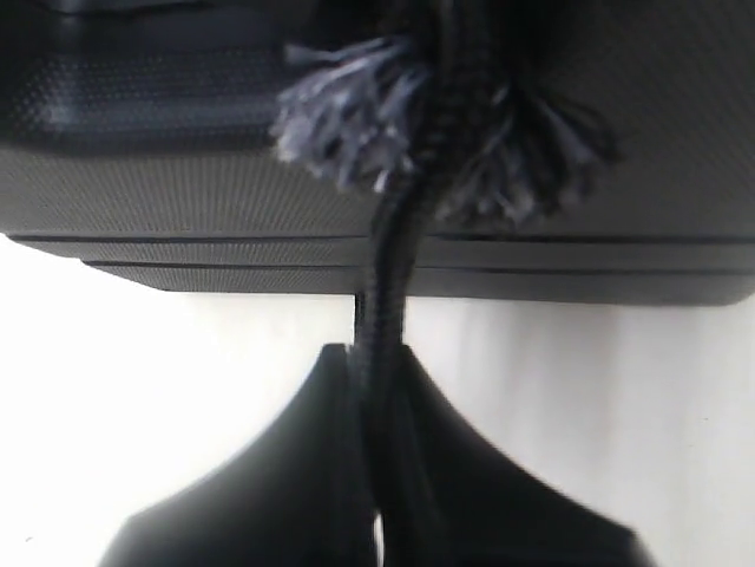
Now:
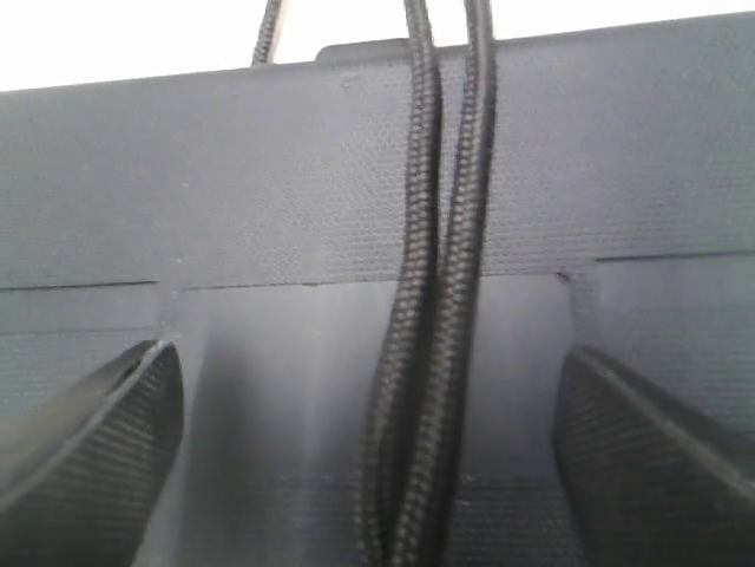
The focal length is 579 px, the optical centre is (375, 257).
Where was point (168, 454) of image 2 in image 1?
on the gripper
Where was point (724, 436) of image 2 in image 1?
on the gripper
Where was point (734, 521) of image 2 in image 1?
on the gripper
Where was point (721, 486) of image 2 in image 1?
on the gripper
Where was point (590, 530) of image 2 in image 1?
on the gripper
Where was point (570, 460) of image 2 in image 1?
on the gripper
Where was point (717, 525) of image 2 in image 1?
on the gripper
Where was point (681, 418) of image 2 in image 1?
on the gripper
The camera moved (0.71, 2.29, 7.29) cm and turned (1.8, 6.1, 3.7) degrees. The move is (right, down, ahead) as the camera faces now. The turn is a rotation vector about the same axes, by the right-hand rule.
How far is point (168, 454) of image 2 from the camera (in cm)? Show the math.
In image 1: it moves with the camera, so can't triangulate
Depth by eye ≈ 11.3 cm
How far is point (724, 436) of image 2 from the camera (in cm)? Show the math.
In image 1: it moves with the camera, so can't triangulate
Depth by eye ≈ 8.2 cm
